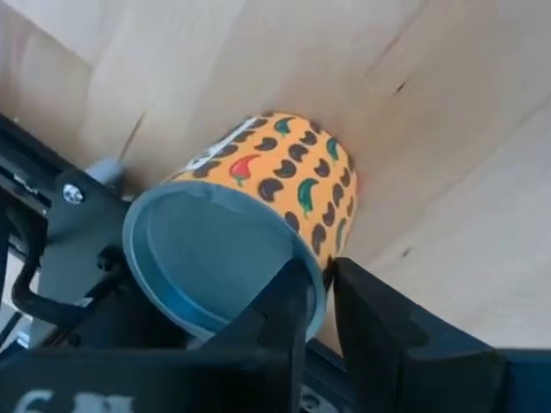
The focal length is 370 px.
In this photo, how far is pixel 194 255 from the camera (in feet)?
0.403

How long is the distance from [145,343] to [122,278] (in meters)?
0.032

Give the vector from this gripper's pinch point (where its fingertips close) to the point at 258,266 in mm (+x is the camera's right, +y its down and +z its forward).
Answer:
(-17, -1, 8)

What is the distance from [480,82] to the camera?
0.367ft

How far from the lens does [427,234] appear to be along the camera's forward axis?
14.4 cm

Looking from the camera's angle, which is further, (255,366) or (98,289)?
(98,289)

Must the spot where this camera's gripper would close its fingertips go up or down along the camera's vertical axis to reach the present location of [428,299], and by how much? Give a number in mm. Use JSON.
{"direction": "down", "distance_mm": 21}

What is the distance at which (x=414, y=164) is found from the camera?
0.132 meters

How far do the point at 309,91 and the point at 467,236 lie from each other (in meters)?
0.081

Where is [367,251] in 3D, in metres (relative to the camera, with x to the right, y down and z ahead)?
(0.040, 0.019, 0.158)

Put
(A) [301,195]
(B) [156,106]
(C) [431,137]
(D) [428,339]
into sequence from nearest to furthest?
(D) [428,339]
(A) [301,195]
(C) [431,137]
(B) [156,106]

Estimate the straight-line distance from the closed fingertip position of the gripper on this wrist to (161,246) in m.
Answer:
0.052

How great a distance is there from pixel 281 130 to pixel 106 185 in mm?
101

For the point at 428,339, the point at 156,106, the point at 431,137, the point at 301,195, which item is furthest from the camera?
the point at 156,106

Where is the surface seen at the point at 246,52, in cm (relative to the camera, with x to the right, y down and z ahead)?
(-1.0, -5.5, 13.3)

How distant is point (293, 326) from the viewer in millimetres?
66

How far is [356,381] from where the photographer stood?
0.260 feet

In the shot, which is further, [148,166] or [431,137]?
[148,166]

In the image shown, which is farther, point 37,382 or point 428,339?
point 428,339

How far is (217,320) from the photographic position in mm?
130

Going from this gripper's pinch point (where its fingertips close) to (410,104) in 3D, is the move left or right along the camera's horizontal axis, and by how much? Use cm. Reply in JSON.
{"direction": "right", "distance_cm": 3.3}

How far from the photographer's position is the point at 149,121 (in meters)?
0.163

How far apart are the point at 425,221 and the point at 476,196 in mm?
20

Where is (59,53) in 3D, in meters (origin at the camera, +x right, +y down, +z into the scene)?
(-0.094, -0.066, 0.161)

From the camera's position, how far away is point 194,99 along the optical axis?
0.492 ft

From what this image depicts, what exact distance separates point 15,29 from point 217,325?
15.5 cm

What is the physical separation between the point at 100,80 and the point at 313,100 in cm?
9.5
